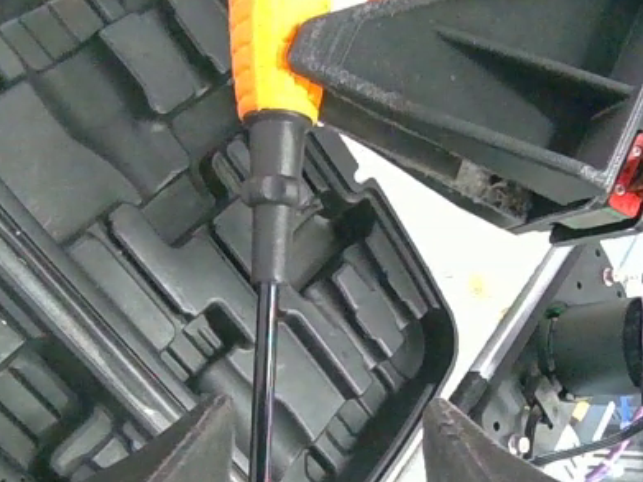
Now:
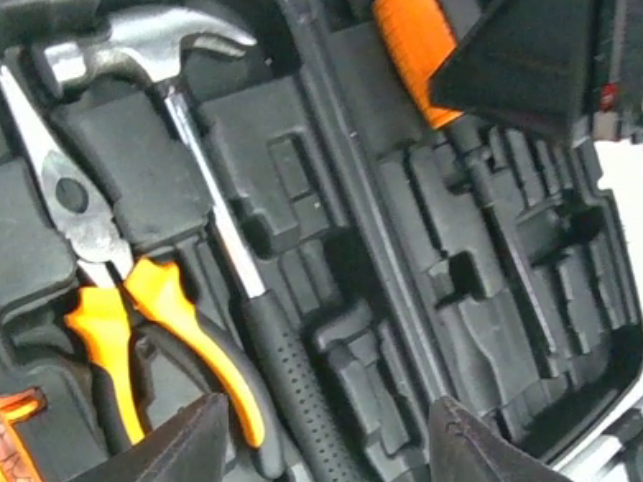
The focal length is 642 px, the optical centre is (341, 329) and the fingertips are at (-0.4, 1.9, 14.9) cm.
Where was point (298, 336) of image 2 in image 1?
[25, 473]
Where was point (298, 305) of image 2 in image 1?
[27, 429]
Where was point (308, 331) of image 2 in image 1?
[45, 457]
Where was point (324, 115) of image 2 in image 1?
out of view
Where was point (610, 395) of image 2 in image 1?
[428, 391]
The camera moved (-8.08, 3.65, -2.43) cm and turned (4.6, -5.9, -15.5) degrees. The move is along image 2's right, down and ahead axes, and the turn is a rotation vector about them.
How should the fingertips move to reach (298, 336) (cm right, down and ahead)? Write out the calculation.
Match in image 1: (25, 473)
Lens distortion: small
Corrected for the turn = (25, 473) rotated by (-4.6, 5.9, 15.5) degrees = (66, 440)
Disparity in x = 66 - 298 = -232 px
Pixels from centre = 66 - 341 = -275 px
Depth = (focal length · move right - pixels from centre · move ahead) / disparity = (642 · (-8.08) - (-275) · (-2.43)) / (-232) = (-5187.36 - 668.25) / (-232) = -5855.61 / (-232) = 25.2 cm
Right of the camera = (x - centre x) · depth / focal length = (298 - 341) · 25.2 / 642 = -1.7 cm
Down from the camera = (y - centre y) · depth / focal length = (336 - 329) · 25.2 / 642 = 0.3 cm
Offset = (right, down, depth) - fingertips = (-1.7, 0.3, 25.2) - (-0.4, 1.9, 14.9) = (-1.3, -1.6, 10.3) cm
Would closing now pinch that exact spot? no
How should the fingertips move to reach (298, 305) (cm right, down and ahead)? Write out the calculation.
Match in image 1: (27, 429)
Lens distortion: small
Corrected for the turn = (27, 429) rotated by (-4.6, 5.9, 15.5) degrees = (81, 400)
Disparity in x = 81 - 298 = -217 px
Pixels from centre = 81 - 341 = -260 px
Depth = (focal length · move right - pixels from centre · move ahead) / disparity = (642 · (-8.08) - (-260) · (-2.43)) / (-217) = (-5187.36 - 631.8) / (-217) = -5819.16 / (-217) = 26.8 cm
Right of the camera = (x - centre x) · depth / focal length = (298 - 341) · 26.8 / 642 = -1.8 cm
Down from the camera = (y - centre y) · depth / focal length = (305 - 329) · 26.8 / 642 = -1.0 cm
Offset = (right, down, depth) - fingertips = (-1.8, -1.0, 26.8) - (-0.4, 1.9, 14.9) = (-1.4, -2.9, 11.9) cm
Would closing now pinch that exact spot? no
